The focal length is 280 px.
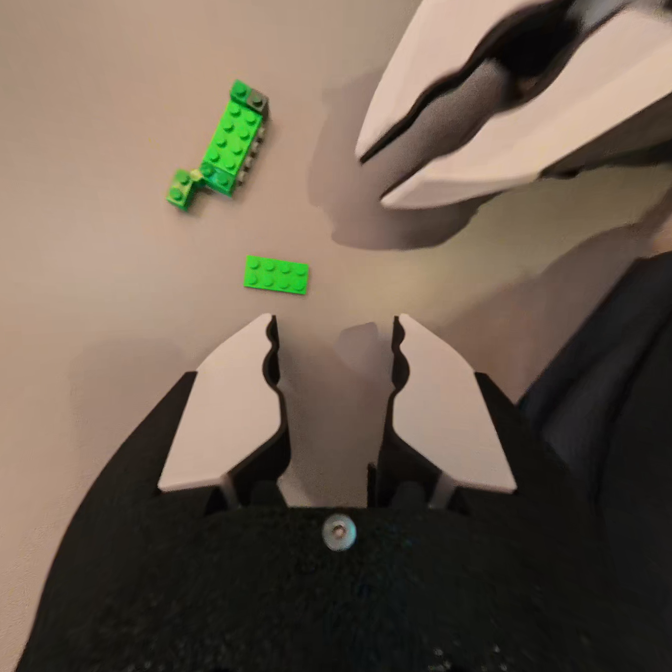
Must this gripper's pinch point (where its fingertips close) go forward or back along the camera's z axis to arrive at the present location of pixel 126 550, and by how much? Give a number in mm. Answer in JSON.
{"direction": "back", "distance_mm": 94}

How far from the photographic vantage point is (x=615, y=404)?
0.153 meters

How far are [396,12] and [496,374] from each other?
0.702 ft

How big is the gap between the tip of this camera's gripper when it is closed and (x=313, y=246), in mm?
43

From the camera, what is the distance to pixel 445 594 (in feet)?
0.140

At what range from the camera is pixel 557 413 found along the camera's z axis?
16.9 centimetres

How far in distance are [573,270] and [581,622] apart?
0.203 m

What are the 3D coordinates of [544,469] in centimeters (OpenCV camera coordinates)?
(4.7, 3.0, 6.4)

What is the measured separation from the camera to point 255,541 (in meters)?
0.048

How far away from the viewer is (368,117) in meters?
0.109

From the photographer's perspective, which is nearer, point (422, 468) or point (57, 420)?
point (422, 468)

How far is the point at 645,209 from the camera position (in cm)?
19.0

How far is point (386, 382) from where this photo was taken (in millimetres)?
165

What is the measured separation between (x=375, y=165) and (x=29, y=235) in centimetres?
17.3

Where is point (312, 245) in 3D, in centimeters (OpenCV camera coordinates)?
(-1.3, -4.9, 15.4)

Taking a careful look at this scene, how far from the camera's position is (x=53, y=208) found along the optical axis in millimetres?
131

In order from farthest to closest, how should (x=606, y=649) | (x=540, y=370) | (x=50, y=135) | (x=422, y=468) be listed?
1. (x=540, y=370)
2. (x=50, y=135)
3. (x=422, y=468)
4. (x=606, y=649)

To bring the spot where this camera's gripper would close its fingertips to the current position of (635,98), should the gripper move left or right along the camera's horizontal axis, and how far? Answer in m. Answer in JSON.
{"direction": "right", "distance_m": 0.090}

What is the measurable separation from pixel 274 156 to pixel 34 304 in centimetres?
13.5

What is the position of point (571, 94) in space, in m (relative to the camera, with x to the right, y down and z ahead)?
(0.074, -0.076, 0.088)

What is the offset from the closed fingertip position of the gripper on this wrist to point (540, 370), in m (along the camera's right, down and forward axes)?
(0.132, 0.031, 0.039)

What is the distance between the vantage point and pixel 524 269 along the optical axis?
0.177m

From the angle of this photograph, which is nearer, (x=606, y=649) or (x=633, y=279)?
(x=606, y=649)

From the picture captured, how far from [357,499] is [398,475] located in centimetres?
10.8

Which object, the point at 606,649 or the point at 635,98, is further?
the point at 635,98

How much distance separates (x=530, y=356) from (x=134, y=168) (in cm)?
24.5

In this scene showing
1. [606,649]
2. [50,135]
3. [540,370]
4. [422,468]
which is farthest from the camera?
[540,370]
